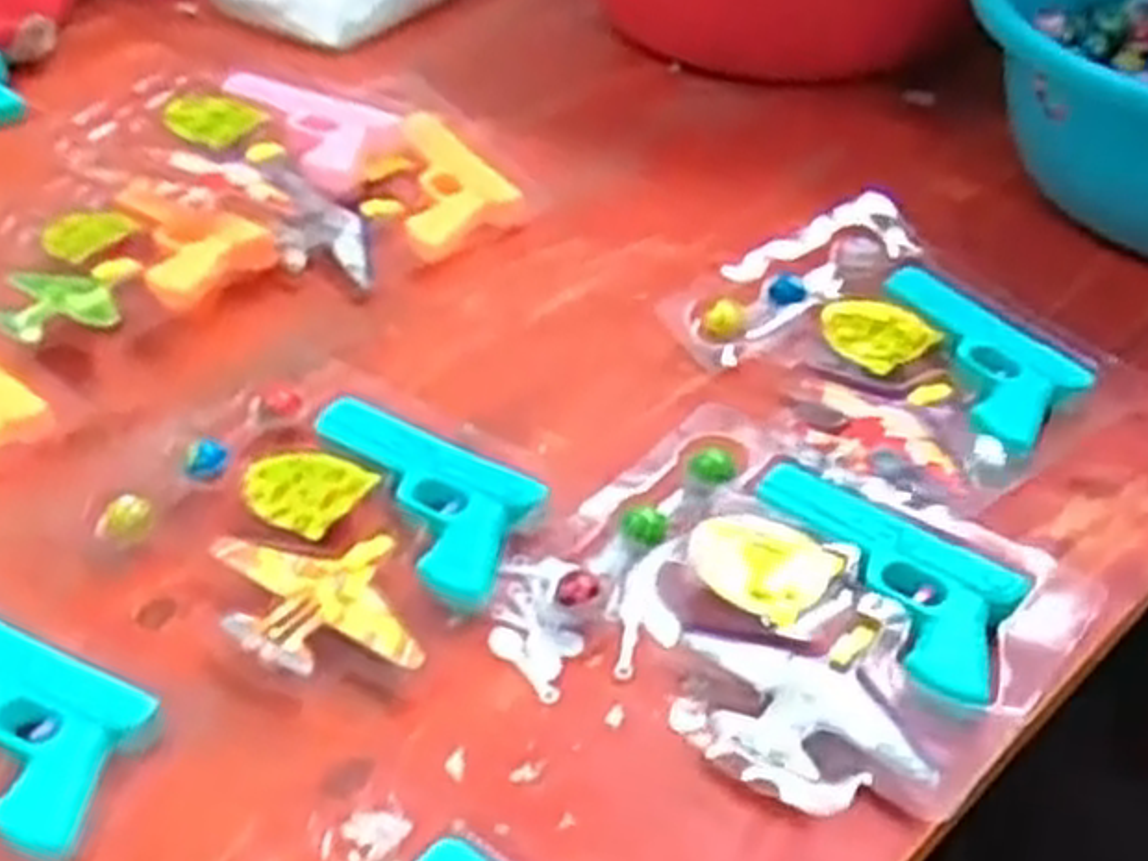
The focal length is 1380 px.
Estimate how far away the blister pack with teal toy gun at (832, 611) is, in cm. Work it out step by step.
Edges: (571, 517), (1014, 733)
True span ≈ 17.4 cm
Apparent span = √((1014 − 571)² + (733 − 517)²) = 493 px
Distance from the camera = focal length × true span ÷ apparent span = 1380 × 17.4 ÷ 493 = 48.7 cm
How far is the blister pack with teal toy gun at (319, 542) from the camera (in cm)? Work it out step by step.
Edges: (147, 431), (483, 621)
True span ≈ 14.6 cm
Apparent span = √((483 − 147)² + (621 − 431)²) = 386 px
Distance from the camera = focal length × true span ÷ apparent span = 1380 × 14.6 ÷ 386 = 52.2 cm
